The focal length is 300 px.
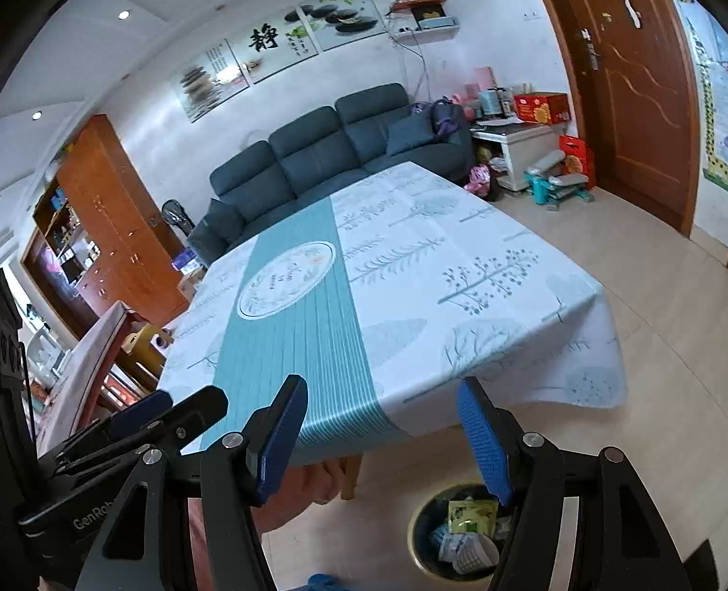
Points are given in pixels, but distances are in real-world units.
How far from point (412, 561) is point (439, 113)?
239.1cm

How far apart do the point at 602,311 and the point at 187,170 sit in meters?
2.786

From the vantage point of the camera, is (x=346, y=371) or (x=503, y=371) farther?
(x=346, y=371)

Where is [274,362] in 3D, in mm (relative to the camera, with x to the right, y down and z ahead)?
(-111, 81, 344)

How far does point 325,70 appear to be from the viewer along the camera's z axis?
1.908 metres

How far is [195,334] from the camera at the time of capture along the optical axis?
0.500 metres

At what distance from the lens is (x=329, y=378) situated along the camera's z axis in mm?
292

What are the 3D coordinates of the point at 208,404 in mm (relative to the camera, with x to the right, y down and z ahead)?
(-67, 45, 107)

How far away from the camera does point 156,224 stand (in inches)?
82.32

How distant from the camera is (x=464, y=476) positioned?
735mm

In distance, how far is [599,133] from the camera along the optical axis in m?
1.409

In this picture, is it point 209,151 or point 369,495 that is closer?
point 369,495

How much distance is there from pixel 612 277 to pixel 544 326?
1244mm

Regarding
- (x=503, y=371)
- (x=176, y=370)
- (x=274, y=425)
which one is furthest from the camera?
(x=176, y=370)

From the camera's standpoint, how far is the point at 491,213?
0.406 metres

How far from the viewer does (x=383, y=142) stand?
2.079 m

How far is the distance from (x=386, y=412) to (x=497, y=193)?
2030 mm

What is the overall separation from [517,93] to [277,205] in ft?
6.964

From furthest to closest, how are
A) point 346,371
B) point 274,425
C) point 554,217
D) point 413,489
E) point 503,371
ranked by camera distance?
point 554,217 → point 413,489 → point 346,371 → point 503,371 → point 274,425

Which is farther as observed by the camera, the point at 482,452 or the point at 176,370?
the point at 176,370

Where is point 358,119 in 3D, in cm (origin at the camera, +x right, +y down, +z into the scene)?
(-5.7, -140.7, 205.3)

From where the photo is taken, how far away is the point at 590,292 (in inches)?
9.18

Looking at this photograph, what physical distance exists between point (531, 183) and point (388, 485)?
1.927m
